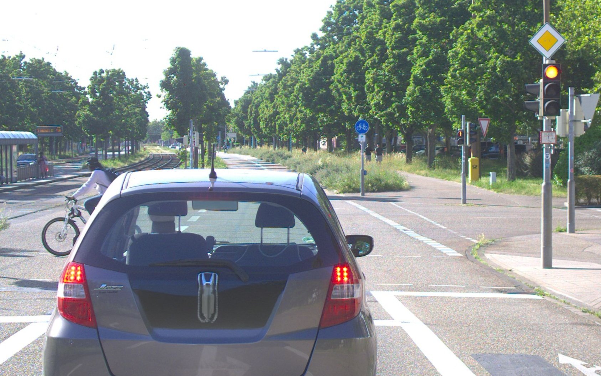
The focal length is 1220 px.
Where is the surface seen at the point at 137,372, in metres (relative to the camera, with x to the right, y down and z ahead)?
(-0.76, 0.86, 5.70)

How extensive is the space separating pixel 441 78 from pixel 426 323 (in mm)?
54277

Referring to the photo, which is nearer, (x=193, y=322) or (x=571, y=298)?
(x=193, y=322)

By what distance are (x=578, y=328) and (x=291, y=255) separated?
5.86 metres

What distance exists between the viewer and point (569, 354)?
10598 millimetres

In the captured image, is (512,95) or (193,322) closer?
(193,322)

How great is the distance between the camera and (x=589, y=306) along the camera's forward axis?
14.4m

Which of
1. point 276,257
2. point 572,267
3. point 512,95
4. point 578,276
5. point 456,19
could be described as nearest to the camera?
point 276,257

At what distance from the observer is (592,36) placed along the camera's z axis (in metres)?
58.3

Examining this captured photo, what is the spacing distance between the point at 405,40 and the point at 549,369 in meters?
68.1

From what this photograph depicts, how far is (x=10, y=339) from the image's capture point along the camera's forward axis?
10886 millimetres

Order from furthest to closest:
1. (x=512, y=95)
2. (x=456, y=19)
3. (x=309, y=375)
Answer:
(x=456, y=19)
(x=512, y=95)
(x=309, y=375)

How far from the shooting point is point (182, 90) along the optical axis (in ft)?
186

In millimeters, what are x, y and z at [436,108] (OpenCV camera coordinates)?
(7382, -4321, 66492)

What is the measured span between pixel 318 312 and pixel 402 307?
8.22 metres

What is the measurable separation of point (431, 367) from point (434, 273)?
9104 millimetres

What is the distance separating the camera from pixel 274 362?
5696 mm

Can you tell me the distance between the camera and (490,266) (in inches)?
787

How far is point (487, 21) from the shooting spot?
53183 mm

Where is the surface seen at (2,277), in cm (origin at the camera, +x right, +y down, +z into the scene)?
(-415, 124, 1694)

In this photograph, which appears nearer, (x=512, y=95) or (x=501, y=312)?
(x=501, y=312)

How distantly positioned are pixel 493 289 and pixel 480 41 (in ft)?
126

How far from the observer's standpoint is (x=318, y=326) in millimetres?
5718
